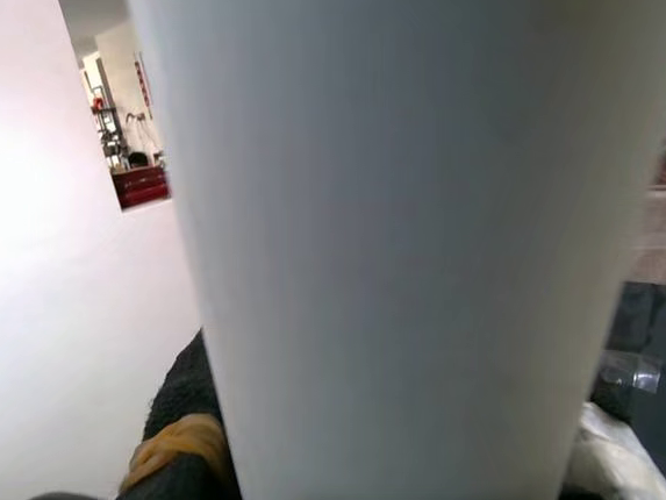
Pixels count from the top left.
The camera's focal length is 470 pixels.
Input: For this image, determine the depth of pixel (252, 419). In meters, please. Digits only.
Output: 0.066
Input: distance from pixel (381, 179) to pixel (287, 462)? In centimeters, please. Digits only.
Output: 4.2
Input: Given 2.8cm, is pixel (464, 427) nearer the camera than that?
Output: no
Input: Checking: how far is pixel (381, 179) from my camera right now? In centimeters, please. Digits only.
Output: 4.7
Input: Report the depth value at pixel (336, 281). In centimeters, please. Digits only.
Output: 5.2
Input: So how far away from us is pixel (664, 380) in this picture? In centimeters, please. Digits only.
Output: 50.0
